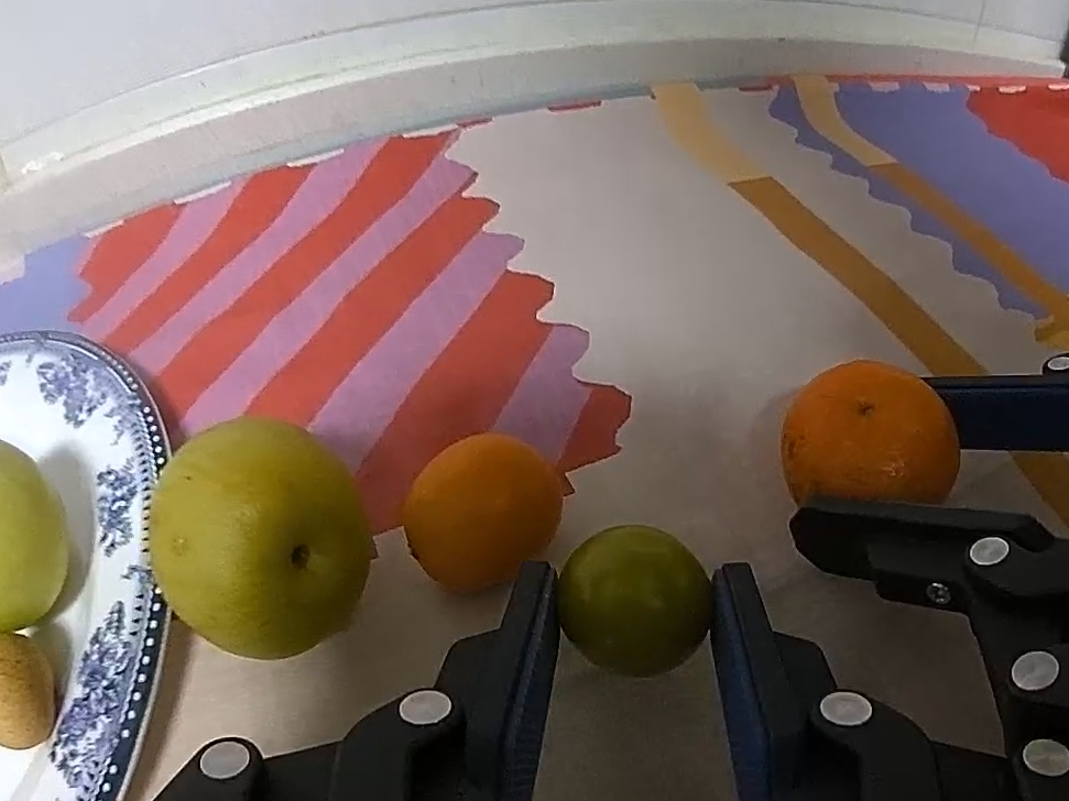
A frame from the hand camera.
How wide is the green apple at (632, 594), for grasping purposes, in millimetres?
It's about 26 mm across.
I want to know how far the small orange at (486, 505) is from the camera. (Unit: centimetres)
It's roughly 13 cm from the lens.
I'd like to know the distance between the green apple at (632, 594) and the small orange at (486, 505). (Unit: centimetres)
The distance is about 4 cm.
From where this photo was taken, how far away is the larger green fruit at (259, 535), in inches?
The larger green fruit at (259, 535) sits about 4 in away.
